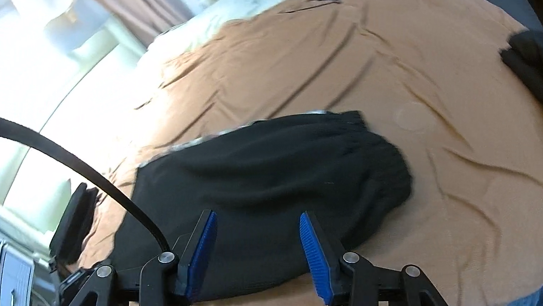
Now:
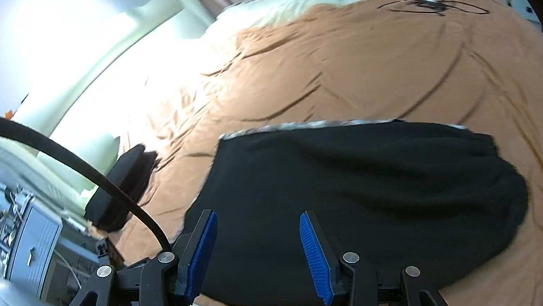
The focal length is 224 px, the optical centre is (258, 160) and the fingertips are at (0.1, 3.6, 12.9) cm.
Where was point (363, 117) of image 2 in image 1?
[236, 124]
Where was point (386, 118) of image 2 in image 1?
[250, 122]
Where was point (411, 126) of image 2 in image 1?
[266, 124]
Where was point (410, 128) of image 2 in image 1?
[265, 126]
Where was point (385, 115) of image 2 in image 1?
[258, 118]
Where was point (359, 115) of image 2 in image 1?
[234, 123]
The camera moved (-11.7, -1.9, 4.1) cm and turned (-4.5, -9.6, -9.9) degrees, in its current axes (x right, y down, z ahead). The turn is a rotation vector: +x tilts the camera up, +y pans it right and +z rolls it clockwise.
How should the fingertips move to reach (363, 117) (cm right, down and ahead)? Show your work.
Match in image 1: (236, 124)
Lens distortion: too large to triangulate
Depth ≈ 31.1 cm
Right of the camera ≈ 16.1 cm
Down from the camera ≈ -6.7 cm
Offset = (right, down, depth) - fingertips = (16.1, -6.7, 31.1) - (0.1, 3.6, 12.9) = (16.0, -10.3, 18.2) cm
Is that point where the fingertips would close? no
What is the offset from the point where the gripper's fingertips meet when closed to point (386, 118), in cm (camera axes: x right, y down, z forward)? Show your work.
Match in image 1: (250, 122)
Lens distortion: too large to triangulate
Depth ≈ 28.4 cm
Right of the camera ≈ 18.6 cm
Down from the camera ≈ -6.1 cm
Offset = (right, down, depth) - fingertips = (18.6, -6.1, 28.4) - (0.1, 3.6, 12.9) = (18.5, -9.7, 15.5) cm
Is that point where the fingertips would close? no
